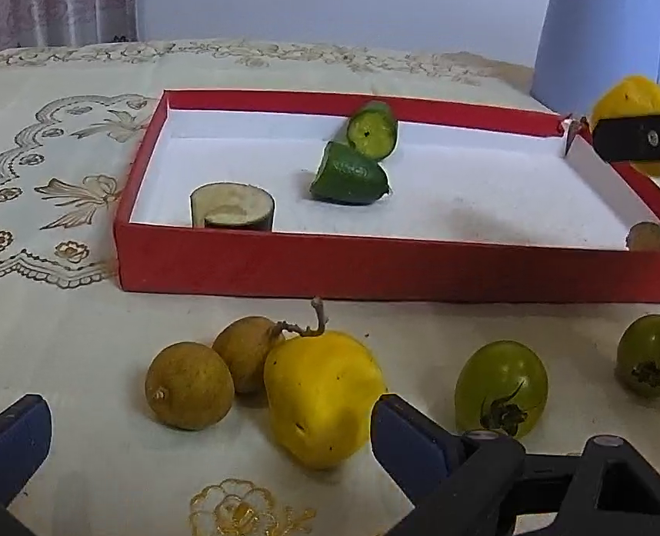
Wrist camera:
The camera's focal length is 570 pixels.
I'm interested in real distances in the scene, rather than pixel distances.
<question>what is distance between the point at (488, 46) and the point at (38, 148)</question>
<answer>My estimate is 113.3 cm.</answer>
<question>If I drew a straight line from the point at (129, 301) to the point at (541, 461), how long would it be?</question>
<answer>18.5 cm or so.</answer>
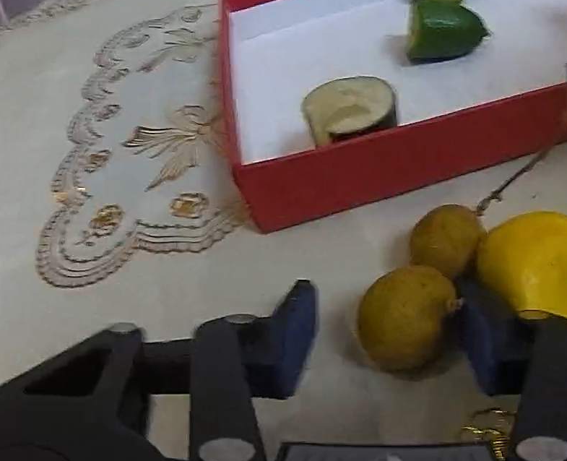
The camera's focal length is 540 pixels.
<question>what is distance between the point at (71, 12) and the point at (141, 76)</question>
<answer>My estimate is 24.0 cm.</answer>
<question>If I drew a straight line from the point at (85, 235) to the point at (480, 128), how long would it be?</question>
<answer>18.1 cm or so.</answer>
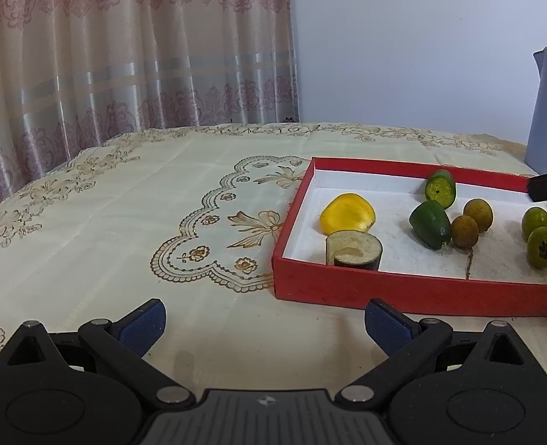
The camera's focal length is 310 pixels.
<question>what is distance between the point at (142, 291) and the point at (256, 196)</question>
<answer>My estimate is 16.8 cm.</answer>
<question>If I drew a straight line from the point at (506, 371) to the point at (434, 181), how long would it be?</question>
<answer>26.3 cm or so.</answer>
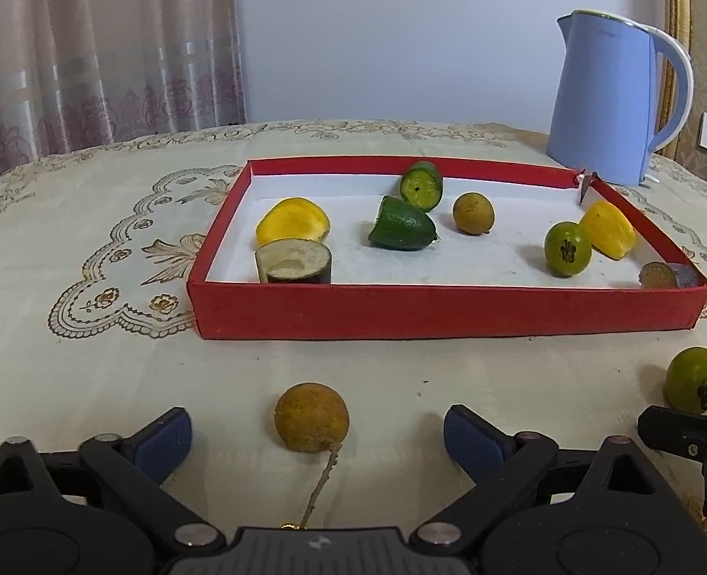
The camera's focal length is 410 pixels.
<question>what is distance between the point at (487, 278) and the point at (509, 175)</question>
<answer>My estimate is 14.8 cm.</answer>
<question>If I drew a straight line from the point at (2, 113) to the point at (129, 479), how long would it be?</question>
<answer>92.9 cm or so.</answer>
